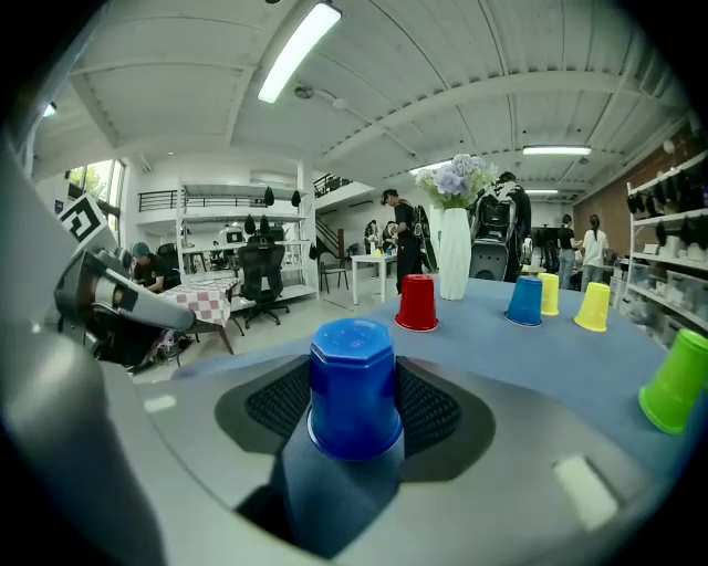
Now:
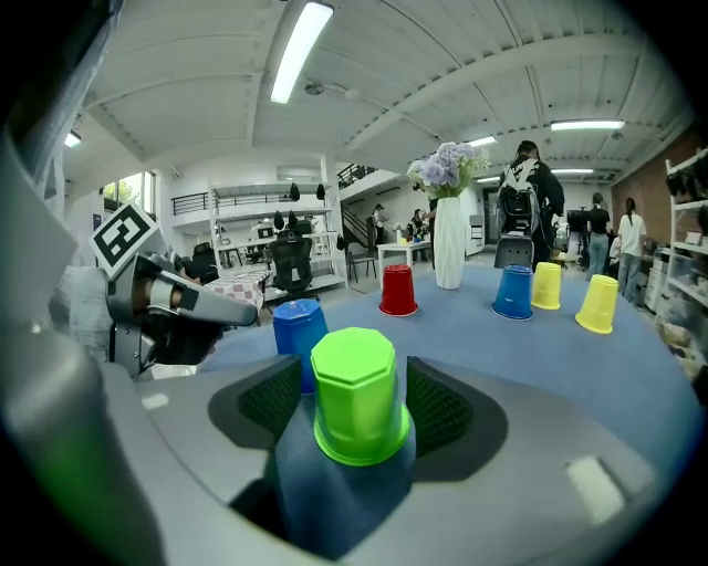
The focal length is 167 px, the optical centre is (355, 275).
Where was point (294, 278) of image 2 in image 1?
[264, 287]
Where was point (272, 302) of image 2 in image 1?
[239, 312]
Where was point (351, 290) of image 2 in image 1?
[322, 301]
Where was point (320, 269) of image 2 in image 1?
[289, 278]
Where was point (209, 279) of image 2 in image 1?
[171, 284]
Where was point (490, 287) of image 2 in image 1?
[491, 298]
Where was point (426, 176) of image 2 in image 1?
[440, 184]
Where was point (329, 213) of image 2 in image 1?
[302, 221]
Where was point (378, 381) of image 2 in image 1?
moved
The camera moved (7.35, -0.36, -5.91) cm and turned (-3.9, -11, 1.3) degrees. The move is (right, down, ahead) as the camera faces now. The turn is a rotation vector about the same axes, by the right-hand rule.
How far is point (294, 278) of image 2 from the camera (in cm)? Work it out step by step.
In image 1: (264, 287)
Lens distortion: small
With the camera's turn undone = (264, 287) rotated by (3.9, 11, -1.3) degrees = (302, 277)
Disparity in x = 302 - 294 = 8 px, too small to triangulate
Depth ≈ 208.1 cm
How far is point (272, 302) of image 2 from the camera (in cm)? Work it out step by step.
In image 1: (239, 312)
Lens distortion: too large to triangulate
Depth ≈ 256.4 cm
